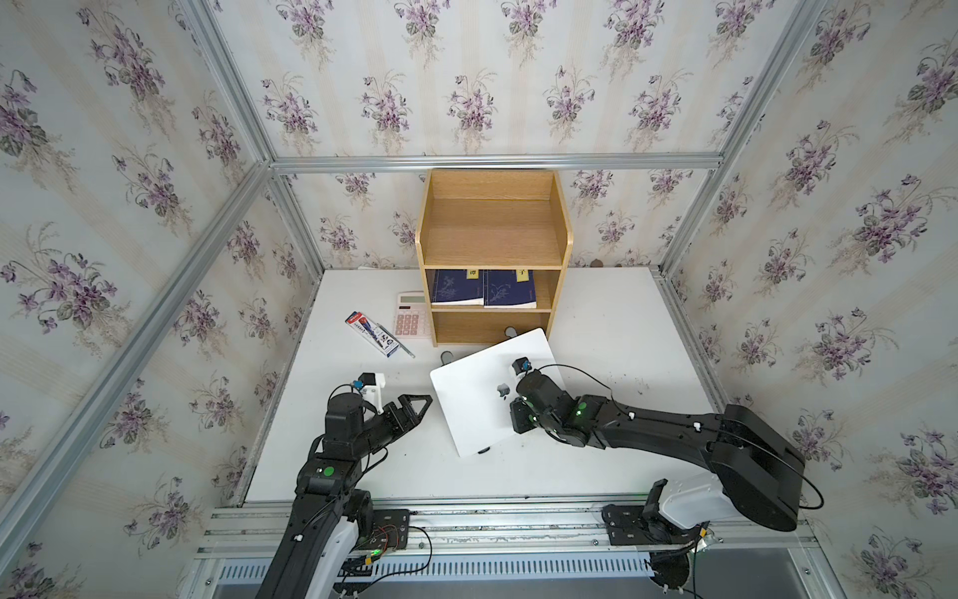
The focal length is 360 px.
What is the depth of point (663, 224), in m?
1.157
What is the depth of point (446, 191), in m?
0.928
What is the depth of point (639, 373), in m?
0.994
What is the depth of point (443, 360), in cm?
86.9
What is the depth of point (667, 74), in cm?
84.0
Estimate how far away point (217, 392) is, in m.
0.794
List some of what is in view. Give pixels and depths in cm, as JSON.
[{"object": "pink calculator", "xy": [411, 321], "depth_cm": 106.7}, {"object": "wooden shelf unit", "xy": [494, 245], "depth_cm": 83.5}, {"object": "aluminium frame profile", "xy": [270, 166], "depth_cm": 94.1}, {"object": "aluminium base rail", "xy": [452, 542], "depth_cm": 73.3}, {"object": "black laptop stand", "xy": [446, 357], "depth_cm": 87.0}]
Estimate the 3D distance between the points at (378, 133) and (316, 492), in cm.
81.4
